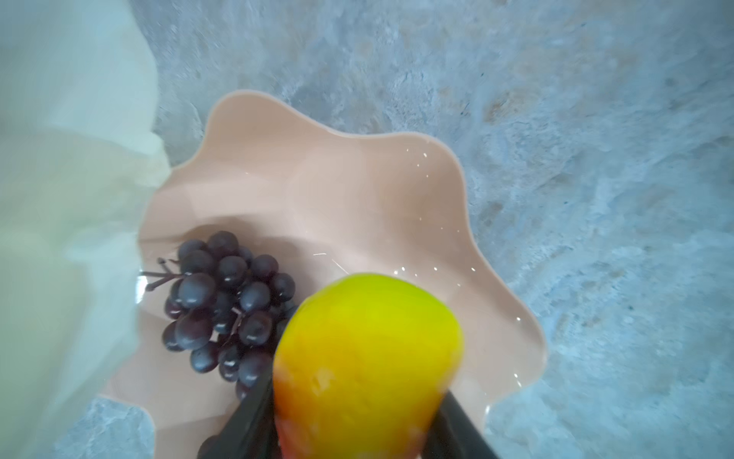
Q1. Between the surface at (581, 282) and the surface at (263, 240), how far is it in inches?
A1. 8.7 inches

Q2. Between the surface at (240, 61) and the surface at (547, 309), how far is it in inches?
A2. 10.8 inches

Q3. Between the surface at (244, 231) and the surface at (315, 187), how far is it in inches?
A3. 2.3 inches

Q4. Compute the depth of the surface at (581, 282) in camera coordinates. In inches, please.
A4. 6.9 inches

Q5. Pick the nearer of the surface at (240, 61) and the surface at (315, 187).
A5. the surface at (315, 187)

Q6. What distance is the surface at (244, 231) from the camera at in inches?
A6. 6.9 inches

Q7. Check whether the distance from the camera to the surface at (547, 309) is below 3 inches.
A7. no

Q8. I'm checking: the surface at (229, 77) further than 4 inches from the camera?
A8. yes

